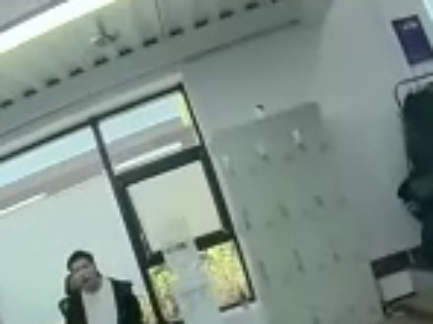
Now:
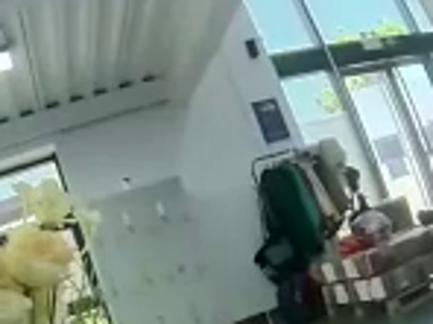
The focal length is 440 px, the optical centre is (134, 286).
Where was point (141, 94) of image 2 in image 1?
[271, 15]
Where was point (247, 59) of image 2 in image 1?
out of view
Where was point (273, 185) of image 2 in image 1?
[418, 110]
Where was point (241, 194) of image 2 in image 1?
[383, 120]
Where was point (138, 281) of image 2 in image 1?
[273, 214]
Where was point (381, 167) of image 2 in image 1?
out of view
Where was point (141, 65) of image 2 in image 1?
out of view
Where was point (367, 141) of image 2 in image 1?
out of view
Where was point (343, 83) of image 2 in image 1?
out of view
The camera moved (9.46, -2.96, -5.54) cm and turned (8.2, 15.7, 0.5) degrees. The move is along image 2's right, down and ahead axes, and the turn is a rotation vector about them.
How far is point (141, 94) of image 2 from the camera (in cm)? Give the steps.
In image 1: (271, 15)
Lens distortion: too large to triangulate
Depth ≈ 388.1 cm
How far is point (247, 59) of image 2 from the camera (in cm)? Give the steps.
In image 1: out of view, so can't triangulate
Depth ≈ 404.9 cm
